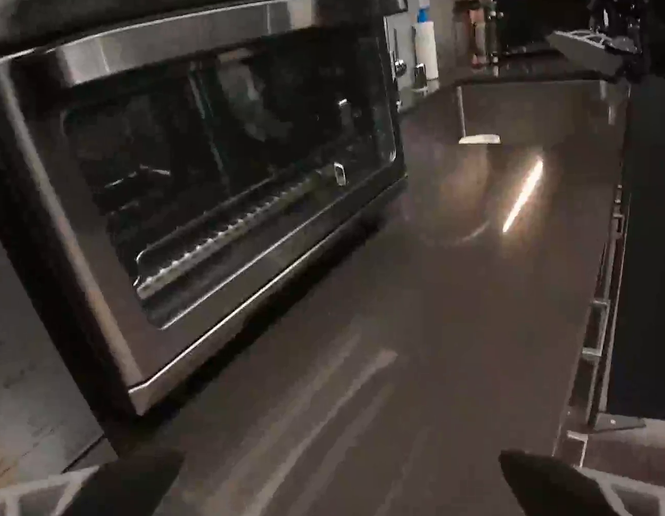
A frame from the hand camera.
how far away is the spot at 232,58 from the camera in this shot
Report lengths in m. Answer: 0.336
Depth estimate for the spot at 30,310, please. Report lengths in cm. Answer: 20.9
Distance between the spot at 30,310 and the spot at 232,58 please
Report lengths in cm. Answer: 20.9
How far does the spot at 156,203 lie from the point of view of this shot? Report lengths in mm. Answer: 295
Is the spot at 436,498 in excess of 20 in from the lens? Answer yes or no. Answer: No
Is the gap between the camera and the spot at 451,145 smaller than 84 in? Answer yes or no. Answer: Yes
